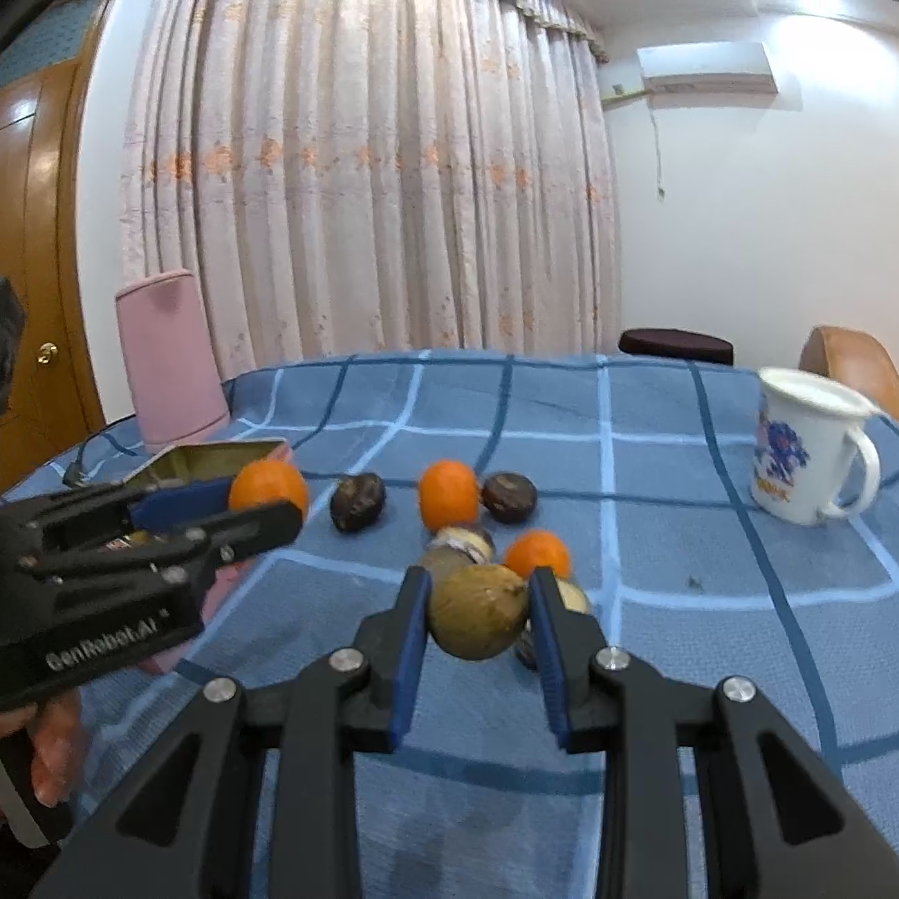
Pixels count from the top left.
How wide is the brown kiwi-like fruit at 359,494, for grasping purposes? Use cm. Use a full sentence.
The brown kiwi-like fruit at 359,494 is approximately 3.9cm in width.

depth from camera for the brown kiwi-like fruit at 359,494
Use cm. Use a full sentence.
From the lens, the brown kiwi-like fruit at 359,494 is about 27.6cm away.

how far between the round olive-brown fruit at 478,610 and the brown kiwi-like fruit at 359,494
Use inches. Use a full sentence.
The segment joining the round olive-brown fruit at 478,610 and the brown kiwi-like fruit at 359,494 has a length of 7.5in.

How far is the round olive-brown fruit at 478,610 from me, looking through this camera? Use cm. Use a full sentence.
The depth of the round olive-brown fruit at 478,610 is 10.3cm.

